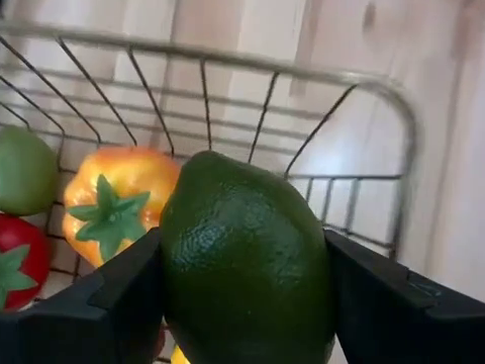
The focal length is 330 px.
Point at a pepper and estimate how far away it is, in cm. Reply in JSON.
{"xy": [120, 187], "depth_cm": 18.5}
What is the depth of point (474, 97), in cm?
23.5
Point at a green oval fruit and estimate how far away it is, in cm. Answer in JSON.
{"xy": [19, 168], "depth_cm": 21.0}
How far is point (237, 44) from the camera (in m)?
0.245
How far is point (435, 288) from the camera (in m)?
0.065
